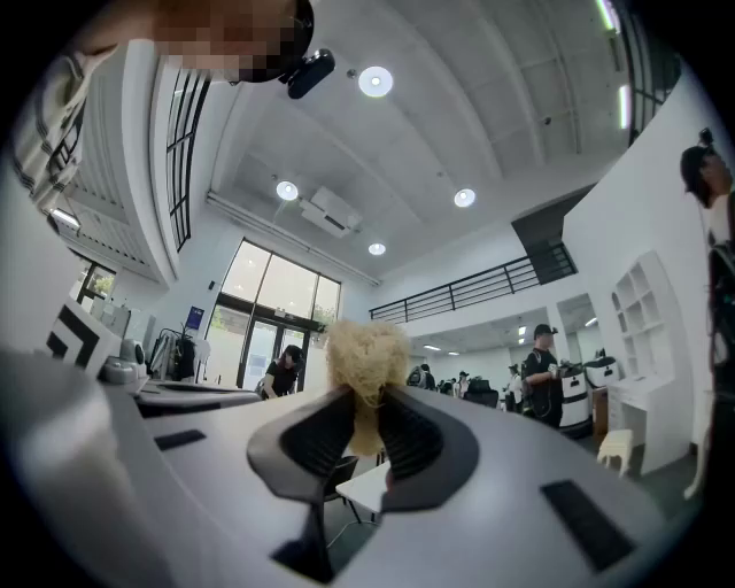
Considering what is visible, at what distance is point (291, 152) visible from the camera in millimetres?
3178

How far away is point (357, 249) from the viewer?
20.222 feet

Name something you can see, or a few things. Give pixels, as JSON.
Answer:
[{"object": "loofah scrubber", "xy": [365, 360]}]

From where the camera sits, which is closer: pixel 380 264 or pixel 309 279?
pixel 309 279

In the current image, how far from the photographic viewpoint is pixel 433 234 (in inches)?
197.71

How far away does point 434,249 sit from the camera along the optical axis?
4895 mm

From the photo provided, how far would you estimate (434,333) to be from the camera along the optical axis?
14.167ft

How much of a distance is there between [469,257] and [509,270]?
1131mm

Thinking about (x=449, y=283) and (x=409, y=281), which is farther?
(x=409, y=281)

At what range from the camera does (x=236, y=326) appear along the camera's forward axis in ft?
11.278

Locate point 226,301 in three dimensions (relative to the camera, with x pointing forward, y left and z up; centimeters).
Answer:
(336.8, 330.6, -5.8)

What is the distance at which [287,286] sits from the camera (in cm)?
457.1

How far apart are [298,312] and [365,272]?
2.881 m

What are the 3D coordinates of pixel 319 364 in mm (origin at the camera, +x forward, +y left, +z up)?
(4625, 1395, -1853)

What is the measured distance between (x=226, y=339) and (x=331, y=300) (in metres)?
3.142

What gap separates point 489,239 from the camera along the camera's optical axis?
4005mm

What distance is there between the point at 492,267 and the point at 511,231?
1.168 m

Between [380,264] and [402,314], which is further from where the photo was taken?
[380,264]
